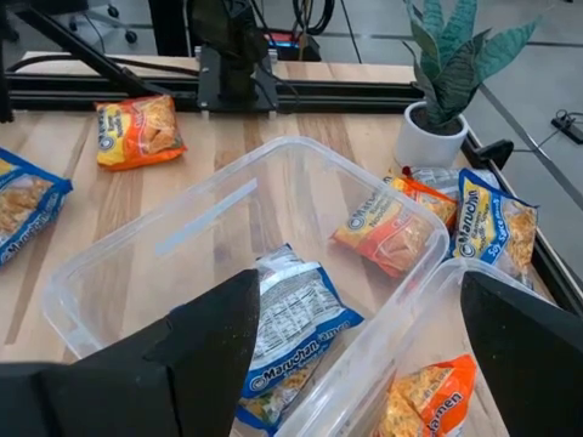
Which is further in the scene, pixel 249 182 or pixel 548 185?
pixel 548 185

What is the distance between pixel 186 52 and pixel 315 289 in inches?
36.13

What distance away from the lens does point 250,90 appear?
25.34 inches

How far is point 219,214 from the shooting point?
14.09 inches

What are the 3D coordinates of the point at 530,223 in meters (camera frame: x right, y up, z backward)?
(0.304, -0.007, -0.476)

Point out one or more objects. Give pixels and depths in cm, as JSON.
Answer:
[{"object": "orange packet", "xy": [139, 128], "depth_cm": 55.5}]

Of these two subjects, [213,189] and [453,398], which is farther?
[213,189]

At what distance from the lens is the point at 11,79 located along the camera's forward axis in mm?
638

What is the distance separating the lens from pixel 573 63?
3.067m

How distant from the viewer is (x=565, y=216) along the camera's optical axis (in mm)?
1831

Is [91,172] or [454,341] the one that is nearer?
[454,341]

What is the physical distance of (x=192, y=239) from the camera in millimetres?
346

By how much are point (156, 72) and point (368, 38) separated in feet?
8.383

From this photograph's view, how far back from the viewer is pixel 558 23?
3.698 meters

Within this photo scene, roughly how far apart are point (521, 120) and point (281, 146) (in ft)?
8.422

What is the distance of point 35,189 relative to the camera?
46.6 cm

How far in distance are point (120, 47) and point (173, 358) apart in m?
2.793

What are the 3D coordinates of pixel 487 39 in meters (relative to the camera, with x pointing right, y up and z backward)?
(0.245, 0.224, -0.471)
